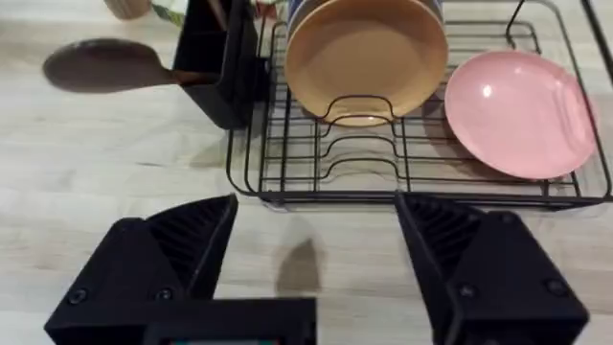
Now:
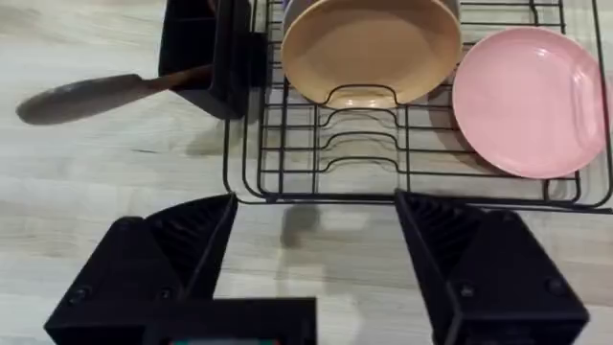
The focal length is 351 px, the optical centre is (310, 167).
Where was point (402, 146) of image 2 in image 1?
[401, 153]
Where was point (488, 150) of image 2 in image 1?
[485, 154]
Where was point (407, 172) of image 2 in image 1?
[407, 177]
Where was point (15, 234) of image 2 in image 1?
[8, 246]
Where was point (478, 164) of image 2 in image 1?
[475, 172]
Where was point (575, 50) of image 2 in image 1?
[553, 68]
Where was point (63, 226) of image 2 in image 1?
[58, 238]
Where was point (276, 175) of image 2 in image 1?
[277, 184]
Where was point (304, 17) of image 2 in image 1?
[306, 24]
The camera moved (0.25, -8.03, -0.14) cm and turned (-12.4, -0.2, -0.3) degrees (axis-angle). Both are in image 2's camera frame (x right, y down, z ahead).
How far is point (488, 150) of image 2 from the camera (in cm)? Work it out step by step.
In image 1: (485, 154)
Lens distortion: small
Without the rotation = (485, 154) rotated by (12.4, 0.2, 0.3) degrees = (492, 77)
Parallax in y = 77 − 150 = -73 px
Pixels from centre = 77 − 167 = -90 px
Depth = (focal length × move down − pixels from centre × move ahead) / parallax = (351 × (-8.03) − (-90) × (-0.14)) / (-73) = (-2818.53 − 12.6) / (-73) = -2831.13 / (-73) = 38.8 cm
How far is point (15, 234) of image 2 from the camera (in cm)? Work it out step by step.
In image 1: (8, 246)
Lens distortion: small
Without the rotation = (8, 246) rotated by (12.4, 0.2, 0.3) degrees = (17, 167)
Parallax in y = 167 − 234 = -67 px
Pixels from centre = 167 − 167 = 0 px
Depth = (focal length × move down − pixels from centre × move ahead) / parallax = (351 × (-8.03) − 0 × (-0.14)) / (-67) = (-2818.53 − 0) / (-67) = -2818.53 / (-67) = 42.1 cm
